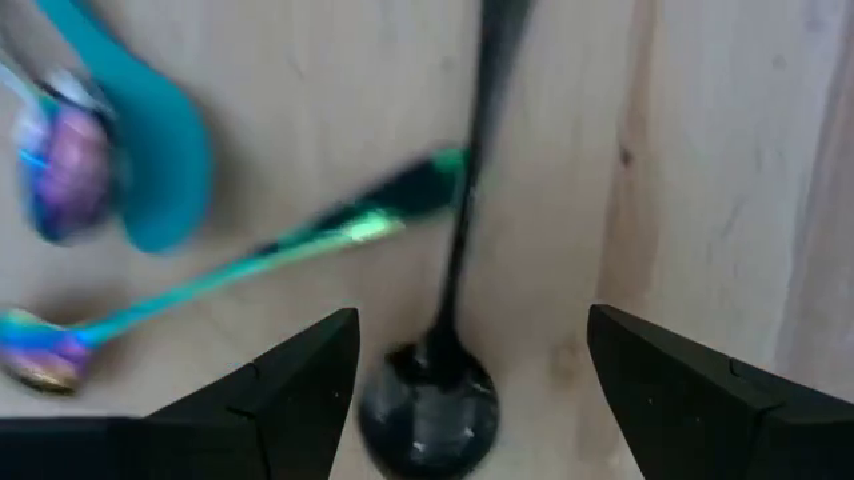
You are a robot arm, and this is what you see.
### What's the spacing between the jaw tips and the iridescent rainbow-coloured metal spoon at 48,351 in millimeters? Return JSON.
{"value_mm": 129}

